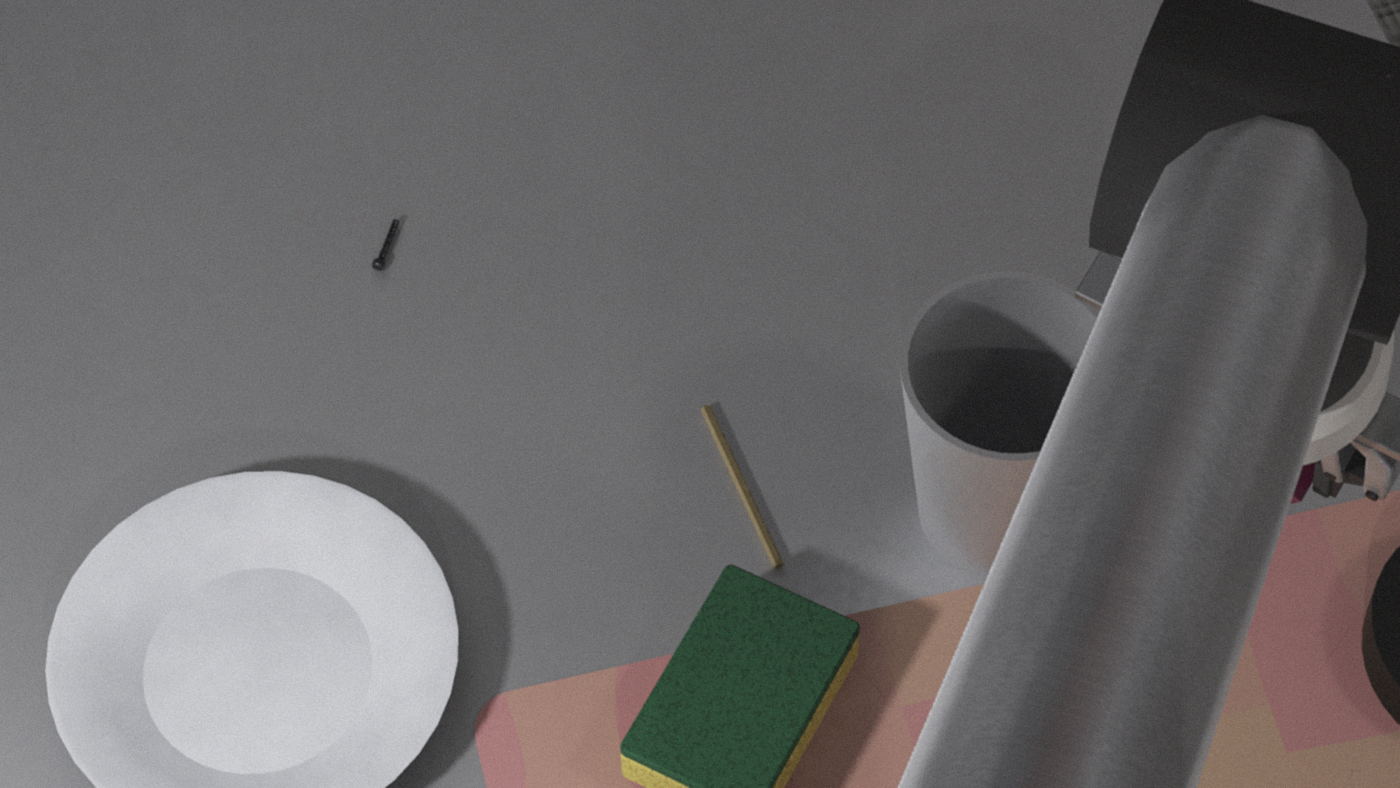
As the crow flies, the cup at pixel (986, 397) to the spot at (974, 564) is 0.07 m.
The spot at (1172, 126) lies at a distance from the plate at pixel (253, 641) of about 0.55 m.
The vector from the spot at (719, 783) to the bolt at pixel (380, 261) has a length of 0.29 m.
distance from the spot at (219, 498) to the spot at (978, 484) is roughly 0.31 m
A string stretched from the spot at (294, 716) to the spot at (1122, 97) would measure 0.46 m.
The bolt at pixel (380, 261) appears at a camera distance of 1.40 m.
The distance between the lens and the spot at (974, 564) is 1.32 m.
